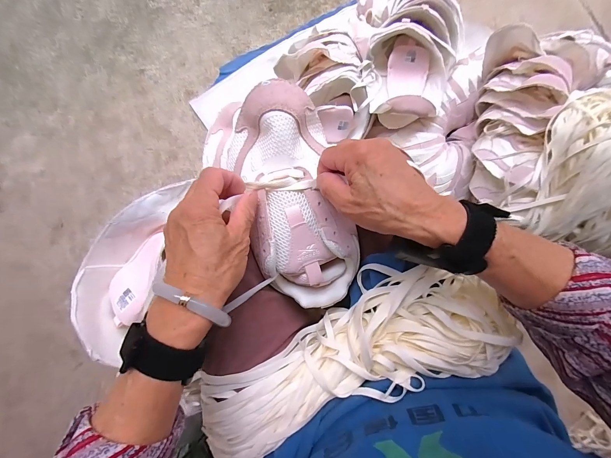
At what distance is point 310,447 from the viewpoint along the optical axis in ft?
0.950

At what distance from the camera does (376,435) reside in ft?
0.785

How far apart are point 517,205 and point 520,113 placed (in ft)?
0.590

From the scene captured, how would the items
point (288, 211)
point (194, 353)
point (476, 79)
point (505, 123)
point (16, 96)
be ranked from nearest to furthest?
point (194, 353)
point (288, 211)
point (505, 123)
point (476, 79)
point (16, 96)

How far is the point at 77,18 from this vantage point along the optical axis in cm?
92.7

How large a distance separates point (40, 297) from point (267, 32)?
3.295 feet

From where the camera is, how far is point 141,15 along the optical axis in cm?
92.2

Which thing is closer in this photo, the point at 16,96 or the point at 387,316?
the point at 387,316

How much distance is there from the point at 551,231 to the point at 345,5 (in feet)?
2.906

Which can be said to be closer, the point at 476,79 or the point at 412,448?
the point at 412,448

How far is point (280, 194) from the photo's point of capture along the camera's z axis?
0.285 m

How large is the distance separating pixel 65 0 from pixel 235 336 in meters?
1.307

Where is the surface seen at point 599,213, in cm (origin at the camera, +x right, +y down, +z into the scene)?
(46.2, -2.5, 44.3)

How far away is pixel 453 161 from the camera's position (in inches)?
25.54

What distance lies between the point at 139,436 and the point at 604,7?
5.247 ft

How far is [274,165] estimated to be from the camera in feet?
0.941

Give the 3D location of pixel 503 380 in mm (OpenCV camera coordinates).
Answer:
(219, 168, 312)

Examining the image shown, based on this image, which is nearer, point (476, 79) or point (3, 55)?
point (476, 79)

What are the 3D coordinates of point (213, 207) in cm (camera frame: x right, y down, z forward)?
(-7.5, -1.7, 22.8)

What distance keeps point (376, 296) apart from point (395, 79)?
532mm

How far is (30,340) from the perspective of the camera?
740 mm

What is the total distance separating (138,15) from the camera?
0.922m

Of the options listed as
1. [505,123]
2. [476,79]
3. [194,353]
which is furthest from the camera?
[476,79]
